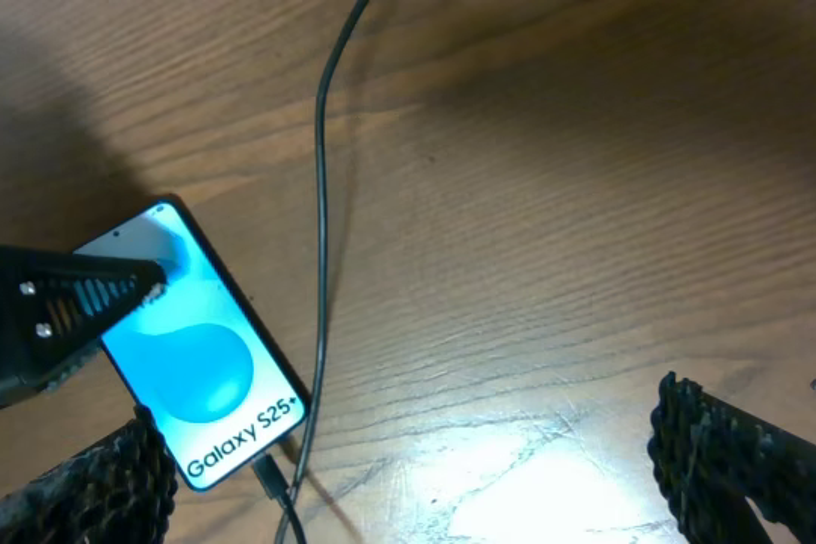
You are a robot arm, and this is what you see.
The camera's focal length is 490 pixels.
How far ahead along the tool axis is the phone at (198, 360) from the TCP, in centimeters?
About 16.6cm, forward only.
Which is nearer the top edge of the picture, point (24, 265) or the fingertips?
Point (24, 265) is closer to the top edge than the fingertips.
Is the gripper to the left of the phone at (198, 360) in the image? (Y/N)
N
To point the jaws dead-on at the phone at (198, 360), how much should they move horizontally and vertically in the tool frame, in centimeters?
The gripper should go 11.6cm to the left and 9.6cm down.
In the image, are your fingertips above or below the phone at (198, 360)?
The fingertips appear below the phone at (198, 360) in the image.
